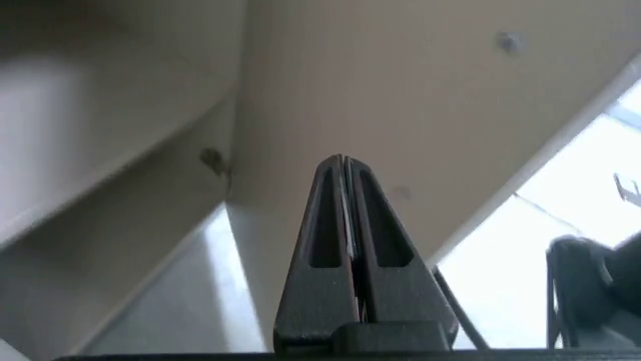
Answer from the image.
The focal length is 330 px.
Q: The spot at pixel (x=577, y=281) or the spot at pixel (x=171, y=88), which one's closer?
A: The spot at pixel (x=577, y=281).
Q: Estimate the distance between the camera and the spot at pixel (x=239, y=185). (Unit: metres)
A: 0.628 m.
Q: From the camera, how far is the spot at pixel (x=153, y=215) (metres)?
A: 0.611 m.
Q: What depth would a depth sensor at the camera report for the spot at pixel (x=93, y=293) (metres)?
A: 0.491 m.
Q: How far off is the spot at pixel (x=577, y=281) from the spot at pixel (x=171, y=88) (metres)?
A: 0.564 m.
